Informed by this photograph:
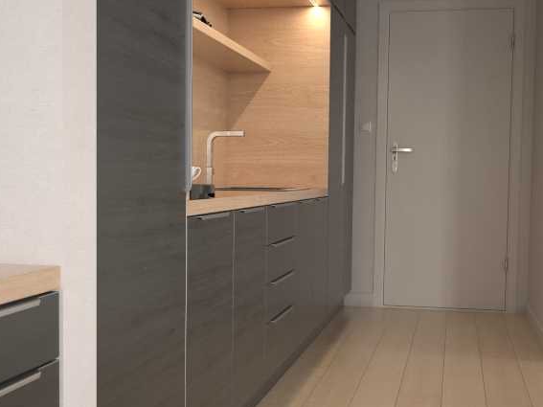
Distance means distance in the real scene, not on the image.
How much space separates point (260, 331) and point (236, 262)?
49 centimetres

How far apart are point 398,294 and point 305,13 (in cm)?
218

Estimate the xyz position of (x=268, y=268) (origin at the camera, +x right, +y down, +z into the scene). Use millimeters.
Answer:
(-12, 256, 3324)

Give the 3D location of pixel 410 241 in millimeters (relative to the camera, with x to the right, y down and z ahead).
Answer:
(971, 269, 5958)

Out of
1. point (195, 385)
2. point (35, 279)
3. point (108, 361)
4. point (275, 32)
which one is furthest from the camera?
point (275, 32)

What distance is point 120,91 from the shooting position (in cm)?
182

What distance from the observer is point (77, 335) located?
1.62 meters

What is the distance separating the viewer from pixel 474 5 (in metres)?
5.82

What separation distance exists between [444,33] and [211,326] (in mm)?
3906

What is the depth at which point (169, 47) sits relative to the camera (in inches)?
84.2

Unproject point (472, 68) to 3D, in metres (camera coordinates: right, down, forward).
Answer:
(1.37, -0.92, 5.84)

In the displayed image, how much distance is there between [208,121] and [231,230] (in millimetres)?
1888

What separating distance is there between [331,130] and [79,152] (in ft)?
11.2

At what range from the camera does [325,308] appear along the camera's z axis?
15.8 ft

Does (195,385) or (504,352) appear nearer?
(195,385)

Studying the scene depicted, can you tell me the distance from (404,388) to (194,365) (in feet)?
5.16

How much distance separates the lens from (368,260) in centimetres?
603

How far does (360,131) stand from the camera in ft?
19.7

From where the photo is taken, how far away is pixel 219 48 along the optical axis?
13.1ft

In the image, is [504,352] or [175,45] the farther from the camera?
[504,352]

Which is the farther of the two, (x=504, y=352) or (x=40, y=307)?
(x=504, y=352)

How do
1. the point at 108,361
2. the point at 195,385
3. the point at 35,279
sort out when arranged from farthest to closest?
the point at 195,385 → the point at 108,361 → the point at 35,279

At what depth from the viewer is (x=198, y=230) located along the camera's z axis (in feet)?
7.88
